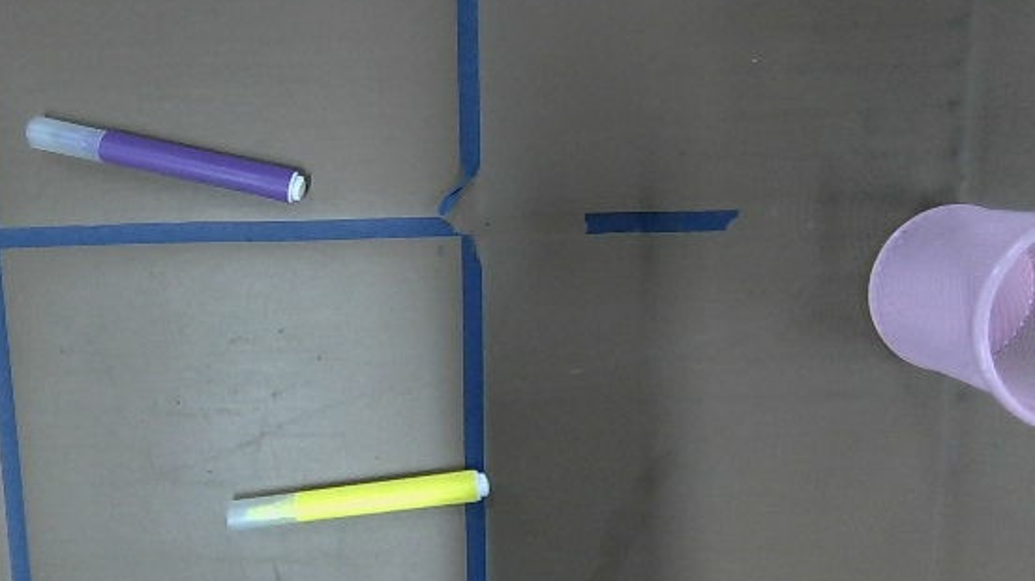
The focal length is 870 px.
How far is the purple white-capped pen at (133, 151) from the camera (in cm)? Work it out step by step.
True size ~ 13.9 cm
Edge pixels: (26, 128), (307, 188)
Size in the image = sqrt((307 - 26)**2 + (188 - 128)**2) = 287 px
Depth = focal length * true size / size in the image = 870 * 13.9 / 287 = 42.1 cm
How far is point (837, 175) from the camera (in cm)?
42.0
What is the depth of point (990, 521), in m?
0.444
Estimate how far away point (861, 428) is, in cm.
43.8
